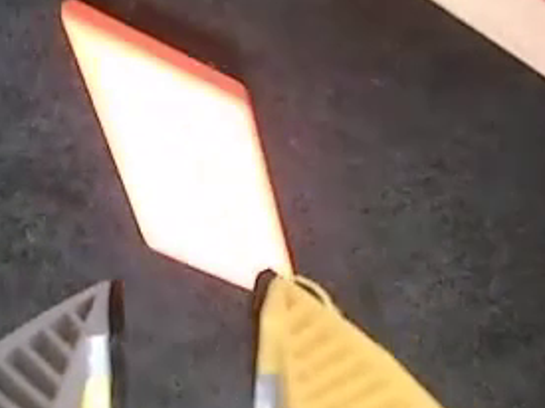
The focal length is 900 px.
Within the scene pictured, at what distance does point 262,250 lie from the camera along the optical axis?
18.3 cm

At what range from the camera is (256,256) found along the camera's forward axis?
184mm

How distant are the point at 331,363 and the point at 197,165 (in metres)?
0.066

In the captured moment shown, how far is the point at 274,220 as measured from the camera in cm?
18.1

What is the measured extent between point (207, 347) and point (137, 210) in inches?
1.59

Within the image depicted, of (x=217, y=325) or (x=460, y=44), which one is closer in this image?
(x=460, y=44)

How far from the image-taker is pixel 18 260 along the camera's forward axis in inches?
7.00

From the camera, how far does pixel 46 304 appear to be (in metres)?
0.184

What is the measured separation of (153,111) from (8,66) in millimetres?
27

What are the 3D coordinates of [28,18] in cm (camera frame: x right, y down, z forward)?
(-4.2, -3.2, 15.1)

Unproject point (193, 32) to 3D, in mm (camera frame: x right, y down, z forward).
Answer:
(-14, -30, 158)

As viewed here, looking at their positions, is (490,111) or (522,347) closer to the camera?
(490,111)

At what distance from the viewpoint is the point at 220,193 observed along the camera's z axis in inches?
6.83

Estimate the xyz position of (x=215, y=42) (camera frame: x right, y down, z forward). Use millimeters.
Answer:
(-10, -29, 160)

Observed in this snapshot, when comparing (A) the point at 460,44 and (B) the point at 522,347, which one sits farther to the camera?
(B) the point at 522,347

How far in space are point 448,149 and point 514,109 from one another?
0.55 inches

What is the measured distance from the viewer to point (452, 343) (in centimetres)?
20.9

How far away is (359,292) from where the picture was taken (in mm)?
196

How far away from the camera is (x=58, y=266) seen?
180 millimetres
